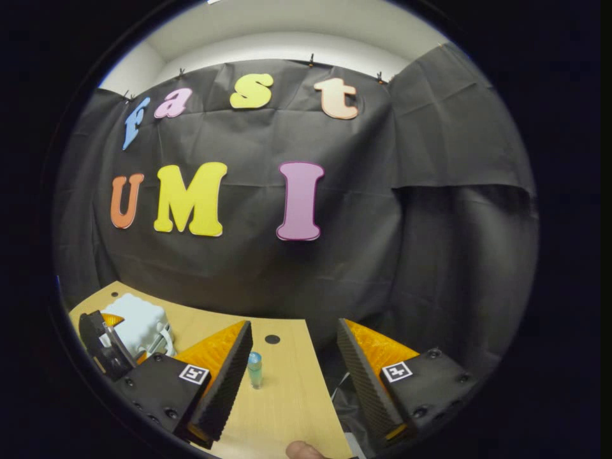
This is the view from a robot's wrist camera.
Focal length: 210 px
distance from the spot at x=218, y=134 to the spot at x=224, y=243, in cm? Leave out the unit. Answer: 50.6
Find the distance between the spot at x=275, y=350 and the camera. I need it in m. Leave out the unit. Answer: 0.549
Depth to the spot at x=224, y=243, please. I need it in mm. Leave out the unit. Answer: 690
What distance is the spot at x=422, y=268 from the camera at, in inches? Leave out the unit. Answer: 27.5
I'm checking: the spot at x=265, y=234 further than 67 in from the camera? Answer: Nope
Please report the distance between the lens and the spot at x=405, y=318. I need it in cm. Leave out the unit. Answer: 72.0
